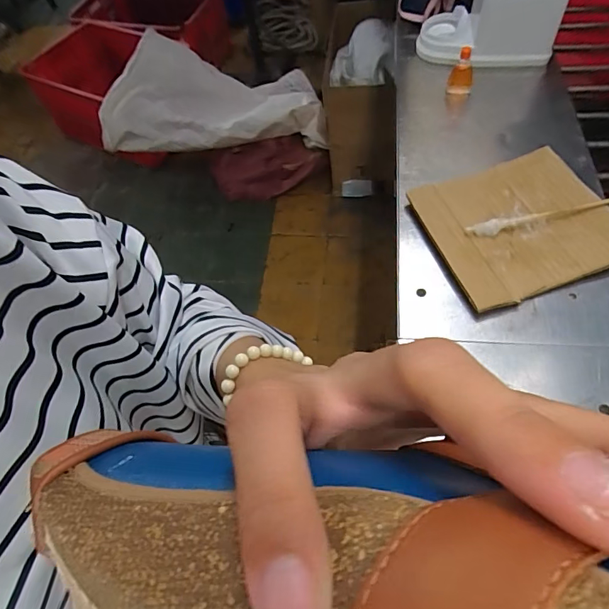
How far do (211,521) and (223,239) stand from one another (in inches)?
68.94

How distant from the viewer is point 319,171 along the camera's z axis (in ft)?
5.441

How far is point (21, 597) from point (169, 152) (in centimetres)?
166.7

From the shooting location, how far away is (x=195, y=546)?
0.309 feet

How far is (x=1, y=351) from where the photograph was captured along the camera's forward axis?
0.651ft

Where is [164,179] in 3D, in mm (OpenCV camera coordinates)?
(-567, -506, 1765)

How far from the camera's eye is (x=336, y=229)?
5.108ft

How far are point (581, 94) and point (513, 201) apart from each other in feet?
1.137

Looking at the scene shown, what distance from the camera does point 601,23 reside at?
790 millimetres

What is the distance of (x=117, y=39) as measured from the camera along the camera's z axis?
5.914 feet

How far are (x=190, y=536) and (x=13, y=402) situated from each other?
0.152m

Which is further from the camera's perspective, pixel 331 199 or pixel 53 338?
pixel 331 199

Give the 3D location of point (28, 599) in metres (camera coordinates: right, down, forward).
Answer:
(-0.137, 0.146, 0.216)

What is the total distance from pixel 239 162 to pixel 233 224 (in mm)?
238

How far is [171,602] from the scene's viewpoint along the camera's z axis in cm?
8.9

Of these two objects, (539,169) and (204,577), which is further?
(539,169)

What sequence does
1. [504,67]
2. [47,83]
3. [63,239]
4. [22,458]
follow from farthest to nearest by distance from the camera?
[47,83] → [504,67] → [63,239] → [22,458]

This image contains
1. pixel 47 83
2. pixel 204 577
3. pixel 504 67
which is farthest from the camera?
pixel 47 83

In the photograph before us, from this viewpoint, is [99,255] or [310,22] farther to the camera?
[310,22]

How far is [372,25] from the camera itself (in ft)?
4.188

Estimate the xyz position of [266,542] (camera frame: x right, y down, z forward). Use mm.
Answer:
(-7, 42, 78)

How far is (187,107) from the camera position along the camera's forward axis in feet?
4.928

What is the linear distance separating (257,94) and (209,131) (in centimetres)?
30.3
